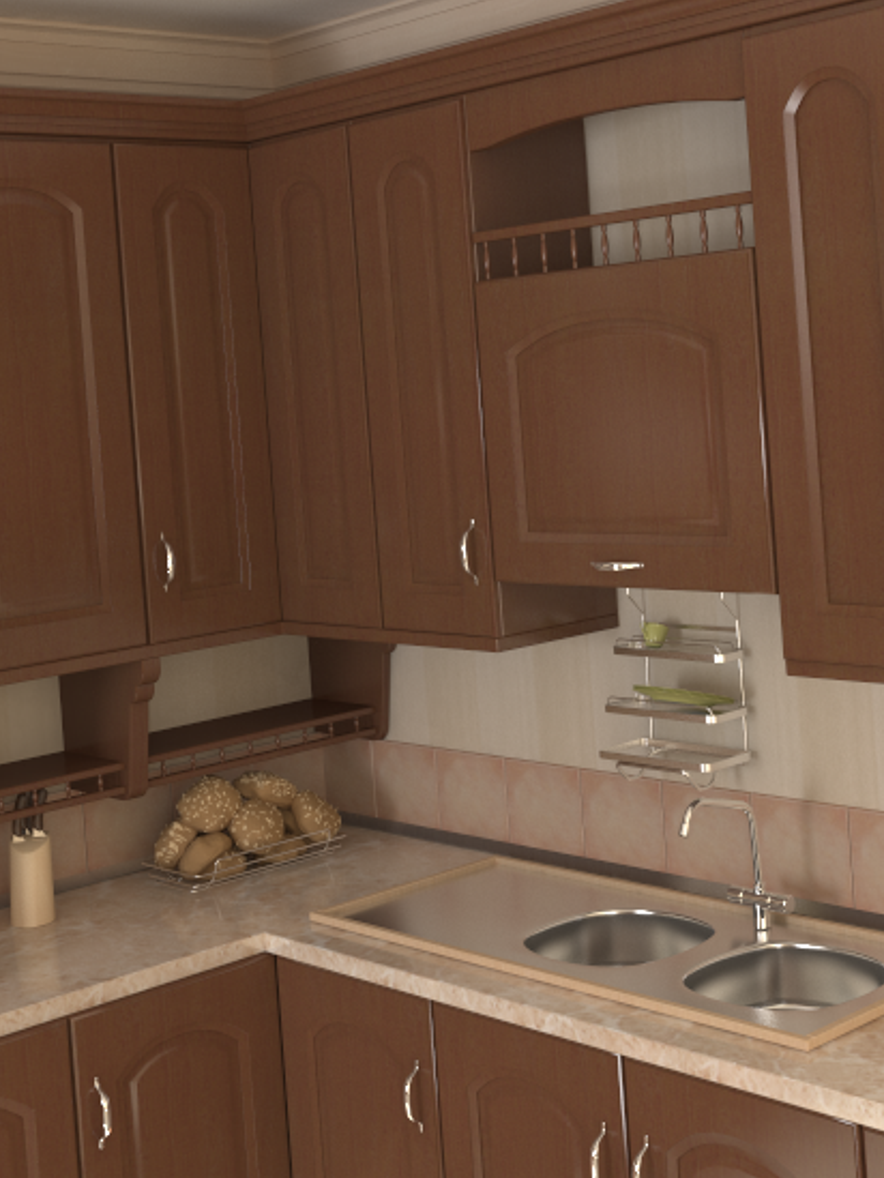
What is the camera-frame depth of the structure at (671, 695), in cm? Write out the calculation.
Edge pixels: (725, 593), (723, 771)
True size across the line of sight ≈ 30.5 cm
Size in pixels = √((725 − 723)² + (771 − 593)²) = 178 px
Focal length ≈ 1900 px
Depth = focal length × true size ÷ size in pixels = 1900 × 30.5 ÷ 178 = 325.6 cm
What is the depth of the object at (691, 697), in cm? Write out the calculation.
Edge pixels: (632, 689), (736, 702)
True size across the line of sight ≈ 17.8 cm
Size in pixels = √((736 − 632)² + (702 − 689)²) = 105 px
Depth = focal length × true size ÷ size in pixels = 1900 × 17.8 ÷ 105 = 322.1 cm
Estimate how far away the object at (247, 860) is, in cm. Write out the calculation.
Edge pixels: (150, 877), (349, 838)
True size across the line of sight ≈ 39.6 cm
Size in pixels = √((349 − 150)² + (877 − 838)²) = 203 px
Depth = focal length × true size ÷ size in pixels = 1900 × 39.6 ÷ 203 = 370.6 cm
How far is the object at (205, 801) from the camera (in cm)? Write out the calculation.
Edge pixels: (224, 779), (194, 831)
True size across the line of sight ≈ 11.5 cm
Size in pixels = √((224 − 194)² + (831 − 779)²) = 60 px
Depth = focal length × true size ÷ size in pixels = 1900 × 11.5 ÷ 60 = 364.2 cm
